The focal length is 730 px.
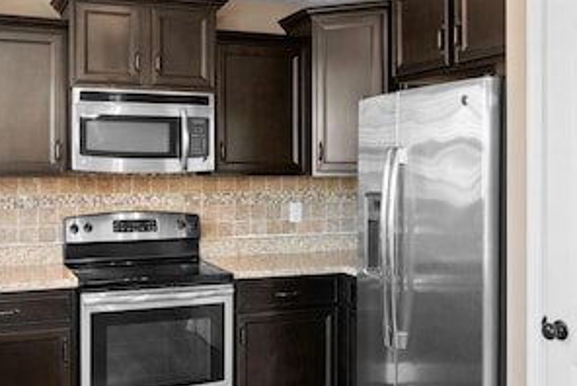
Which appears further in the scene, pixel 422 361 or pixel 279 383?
pixel 279 383

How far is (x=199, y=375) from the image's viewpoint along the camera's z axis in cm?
358

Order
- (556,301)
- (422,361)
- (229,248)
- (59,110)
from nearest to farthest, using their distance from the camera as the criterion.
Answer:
(556,301), (422,361), (59,110), (229,248)

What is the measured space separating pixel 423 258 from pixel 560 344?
0.69 m

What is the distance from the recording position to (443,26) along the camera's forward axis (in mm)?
3019

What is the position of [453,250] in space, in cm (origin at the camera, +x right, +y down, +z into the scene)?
(60, 21, 270)

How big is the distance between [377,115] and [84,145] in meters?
1.45

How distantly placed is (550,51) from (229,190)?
2.38 m

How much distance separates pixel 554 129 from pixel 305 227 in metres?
2.42

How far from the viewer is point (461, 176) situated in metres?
2.63

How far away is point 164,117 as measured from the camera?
12.1 feet

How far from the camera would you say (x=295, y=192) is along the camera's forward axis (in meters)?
4.49

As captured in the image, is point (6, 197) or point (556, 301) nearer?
point (556, 301)

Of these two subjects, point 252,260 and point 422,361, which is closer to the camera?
point 422,361

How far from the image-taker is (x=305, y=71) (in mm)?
4102

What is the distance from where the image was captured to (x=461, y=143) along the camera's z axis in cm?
263

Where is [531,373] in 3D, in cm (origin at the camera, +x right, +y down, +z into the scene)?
(77, 57, 237)

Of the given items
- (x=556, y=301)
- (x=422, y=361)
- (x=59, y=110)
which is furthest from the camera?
(x=59, y=110)

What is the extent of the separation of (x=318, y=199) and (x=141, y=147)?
52.3 inches

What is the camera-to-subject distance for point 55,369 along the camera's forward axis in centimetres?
333

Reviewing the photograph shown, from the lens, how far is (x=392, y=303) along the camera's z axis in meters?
3.04

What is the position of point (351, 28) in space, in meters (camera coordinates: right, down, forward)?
(0.34, -0.89, 3.90)

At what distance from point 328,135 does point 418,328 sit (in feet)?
4.65
